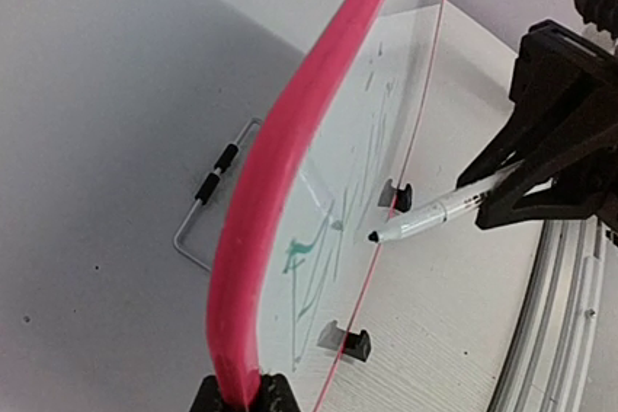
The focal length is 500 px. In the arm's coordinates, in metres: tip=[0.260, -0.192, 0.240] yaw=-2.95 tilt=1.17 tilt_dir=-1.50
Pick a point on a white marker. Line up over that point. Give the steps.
White marker: at (463, 200)
Spot straight below the gripper: (250, 390)
Offset right in the picture ≈ 0.089 m
Offset up in the picture ≈ 0.074 m
Picture right, in the arm's axes = (cos(yaw), sin(yaw)) = (cos(-2.95), sin(-2.95)) = (-0.982, -0.190)
Picture up, in the arm's axes = (-sin(yaw), cos(yaw)) = (0.190, -0.982)
Move = offset right × picture right + offset up × picture up = 0.089 × (-0.982, -0.190) + 0.074 × (0.190, -0.982) = (-0.073, -0.090) m
New position = tip + move = (0.260, -0.192) + (-0.073, -0.090) = (0.187, -0.282) m
Length of the move = √((-0.073)² + (-0.090)²) = 0.116 m
Lined up to begin with (within 0.02 m)? 0.116 ≥ 0.02, so no
